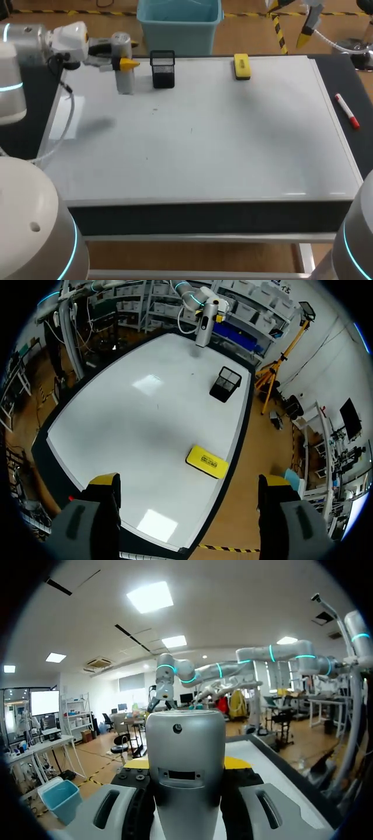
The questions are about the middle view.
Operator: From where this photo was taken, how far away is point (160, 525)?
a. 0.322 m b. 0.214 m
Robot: b
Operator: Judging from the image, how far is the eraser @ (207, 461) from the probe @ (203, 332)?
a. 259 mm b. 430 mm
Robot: b
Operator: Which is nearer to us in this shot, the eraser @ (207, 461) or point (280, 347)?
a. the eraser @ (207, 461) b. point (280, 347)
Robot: a
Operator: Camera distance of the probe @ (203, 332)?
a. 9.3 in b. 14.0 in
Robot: b
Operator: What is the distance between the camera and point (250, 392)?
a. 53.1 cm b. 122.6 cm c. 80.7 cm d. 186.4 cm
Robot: a
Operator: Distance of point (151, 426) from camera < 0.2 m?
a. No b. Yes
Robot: a
